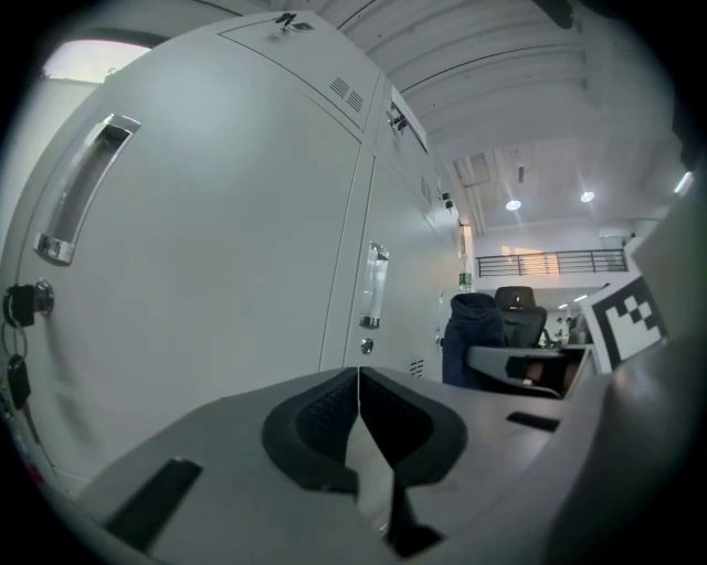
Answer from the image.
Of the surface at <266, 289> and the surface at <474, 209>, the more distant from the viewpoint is the surface at <474, 209>.
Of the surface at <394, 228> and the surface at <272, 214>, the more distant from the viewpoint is the surface at <394, 228>.
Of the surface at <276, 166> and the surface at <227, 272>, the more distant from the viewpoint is the surface at <276, 166>.
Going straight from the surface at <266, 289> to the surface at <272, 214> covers 0.06 m.
